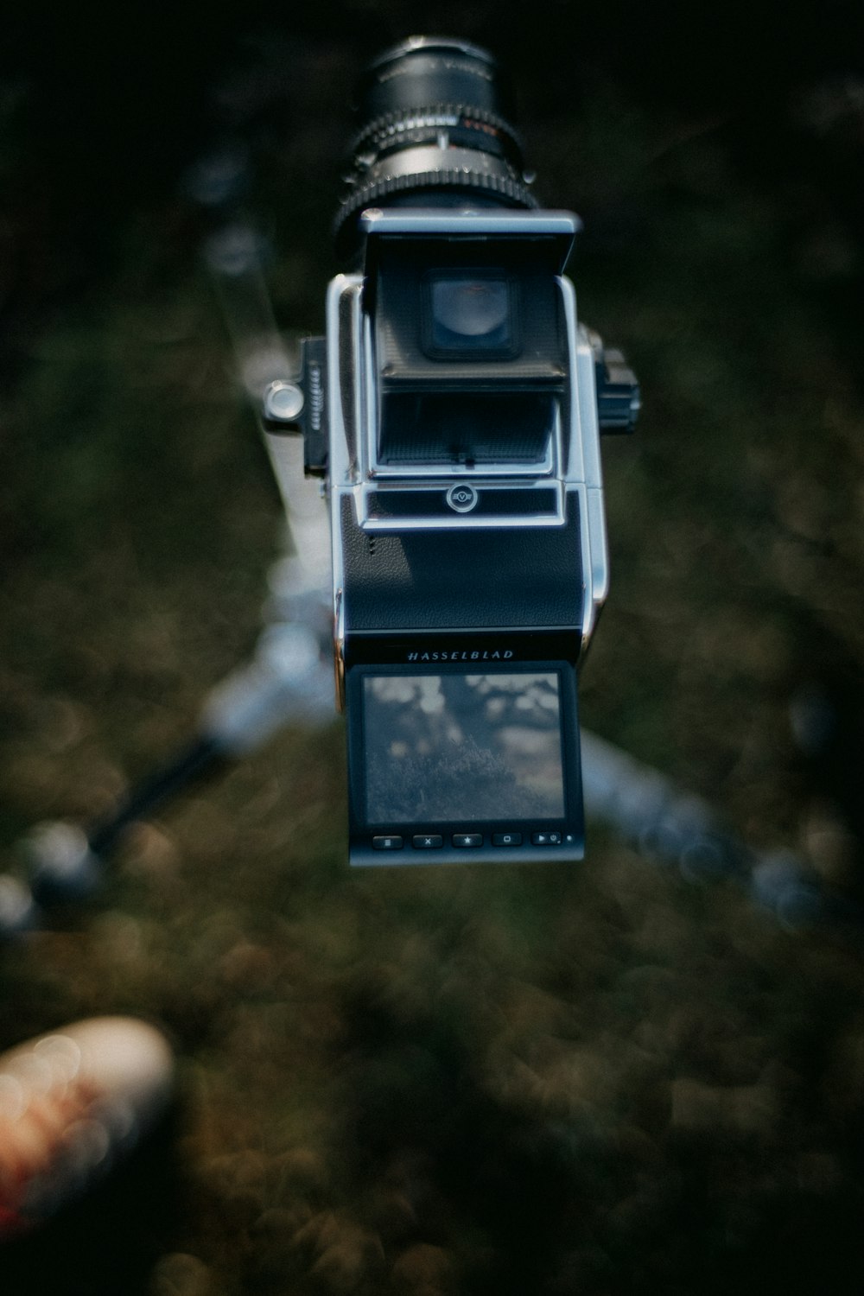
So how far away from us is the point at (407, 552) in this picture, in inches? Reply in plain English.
From the viewpoint of this photo, the point at (407, 552) is 16 in away.

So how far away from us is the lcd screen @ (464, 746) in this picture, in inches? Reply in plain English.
From the viewpoint of this photo, the lcd screen @ (464, 746) is 17 in away.

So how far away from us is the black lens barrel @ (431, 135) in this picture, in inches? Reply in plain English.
From the viewpoint of this photo, the black lens barrel @ (431, 135) is 17 in away.

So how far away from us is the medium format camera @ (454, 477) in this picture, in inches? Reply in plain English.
From the viewpoint of this photo, the medium format camera @ (454, 477) is 16 in away.

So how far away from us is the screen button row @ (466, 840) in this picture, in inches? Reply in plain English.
From the viewpoint of this photo, the screen button row @ (466, 840) is 17 in away.

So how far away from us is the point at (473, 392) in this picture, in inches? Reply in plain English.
From the viewpoint of this photo, the point at (473, 392) is 15 in away.

